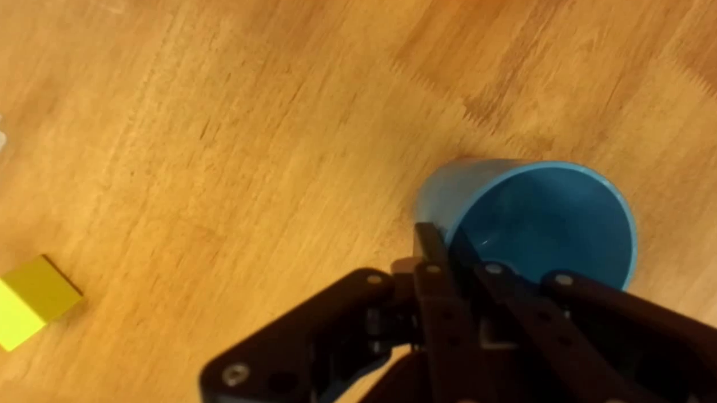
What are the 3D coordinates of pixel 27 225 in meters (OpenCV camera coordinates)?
(-0.188, 0.014, 0.240)

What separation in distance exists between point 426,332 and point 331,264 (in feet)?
0.534

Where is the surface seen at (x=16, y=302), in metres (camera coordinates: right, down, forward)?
(-0.178, 0.053, 0.220)

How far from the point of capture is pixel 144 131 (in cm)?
23.0

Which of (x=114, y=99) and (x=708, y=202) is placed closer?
(x=114, y=99)

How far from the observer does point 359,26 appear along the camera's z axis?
220mm

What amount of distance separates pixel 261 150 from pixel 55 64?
11.3 cm

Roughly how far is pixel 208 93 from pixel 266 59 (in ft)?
0.117

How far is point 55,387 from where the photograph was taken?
265mm

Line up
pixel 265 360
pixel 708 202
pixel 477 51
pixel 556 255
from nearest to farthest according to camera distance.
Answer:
pixel 265 360, pixel 556 255, pixel 477 51, pixel 708 202

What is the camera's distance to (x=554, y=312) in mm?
98

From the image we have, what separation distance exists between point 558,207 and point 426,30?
4.42 inches

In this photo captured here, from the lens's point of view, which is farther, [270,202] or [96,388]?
[96,388]

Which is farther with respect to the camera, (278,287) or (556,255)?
(278,287)

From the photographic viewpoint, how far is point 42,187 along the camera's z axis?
0.235 meters

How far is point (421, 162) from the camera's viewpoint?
0.238 metres

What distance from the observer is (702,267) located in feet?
0.849

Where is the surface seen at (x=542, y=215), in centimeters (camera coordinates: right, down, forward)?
(9.3, 0.7, 21.1)

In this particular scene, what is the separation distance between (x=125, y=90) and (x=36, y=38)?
49 mm

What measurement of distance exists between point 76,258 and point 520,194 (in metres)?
0.255

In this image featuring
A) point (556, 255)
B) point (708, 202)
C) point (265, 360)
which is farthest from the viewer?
point (708, 202)

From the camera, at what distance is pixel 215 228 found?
0.798 feet

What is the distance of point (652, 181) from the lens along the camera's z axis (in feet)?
0.803
